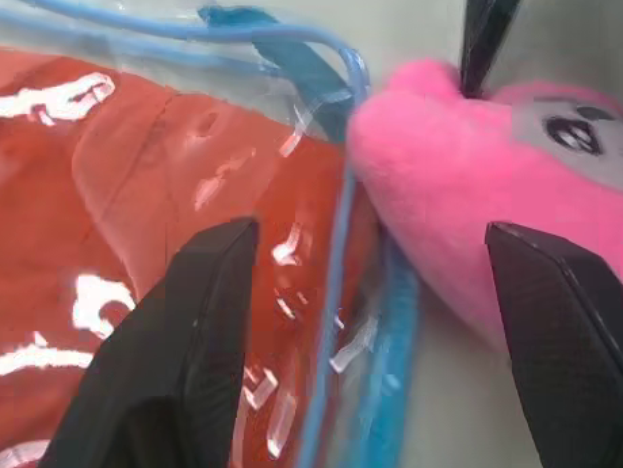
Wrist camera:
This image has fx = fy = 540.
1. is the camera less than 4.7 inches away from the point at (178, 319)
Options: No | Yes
Yes
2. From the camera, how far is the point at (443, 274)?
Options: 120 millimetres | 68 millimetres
120 millimetres
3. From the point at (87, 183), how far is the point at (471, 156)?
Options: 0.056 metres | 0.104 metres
0.104 metres
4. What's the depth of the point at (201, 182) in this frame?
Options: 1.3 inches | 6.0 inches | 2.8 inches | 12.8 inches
6.0 inches
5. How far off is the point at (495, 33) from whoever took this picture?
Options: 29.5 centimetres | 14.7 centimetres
14.7 centimetres
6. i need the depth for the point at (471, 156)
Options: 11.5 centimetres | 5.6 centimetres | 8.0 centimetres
11.5 centimetres
